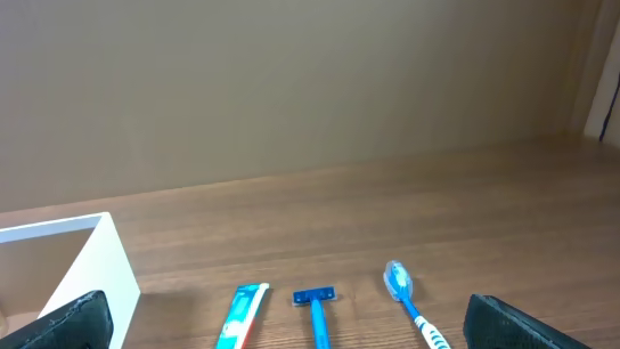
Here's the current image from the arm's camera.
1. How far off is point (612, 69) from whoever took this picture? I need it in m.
0.594 m
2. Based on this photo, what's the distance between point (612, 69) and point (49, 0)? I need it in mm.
832 mm
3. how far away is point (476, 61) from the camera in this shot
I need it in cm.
57.9 cm
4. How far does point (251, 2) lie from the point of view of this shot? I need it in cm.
50.4 cm
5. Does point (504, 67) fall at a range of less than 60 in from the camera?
Yes
